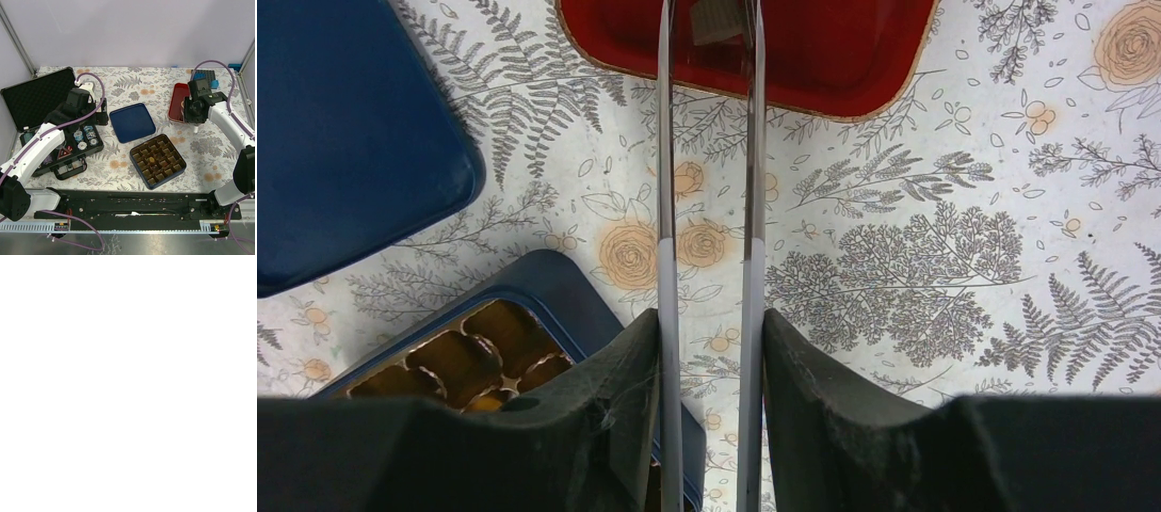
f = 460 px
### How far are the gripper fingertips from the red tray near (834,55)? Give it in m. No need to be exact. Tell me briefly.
The Euclidean distance from the gripper fingertips to the red tray near (834,55) is 0.16 m.

